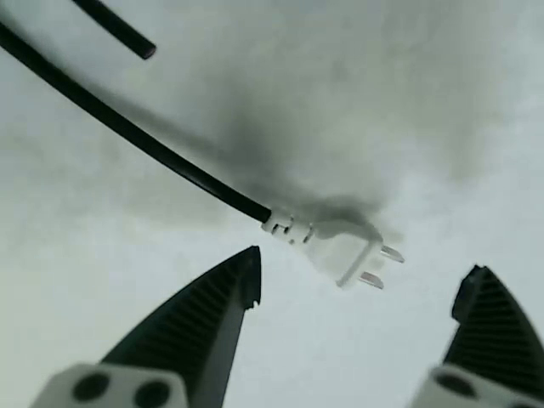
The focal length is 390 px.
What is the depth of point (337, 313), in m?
0.181
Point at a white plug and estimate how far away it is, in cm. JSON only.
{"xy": [341, 246], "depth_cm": 15.3}
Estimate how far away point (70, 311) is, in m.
0.159
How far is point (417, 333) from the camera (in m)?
0.196
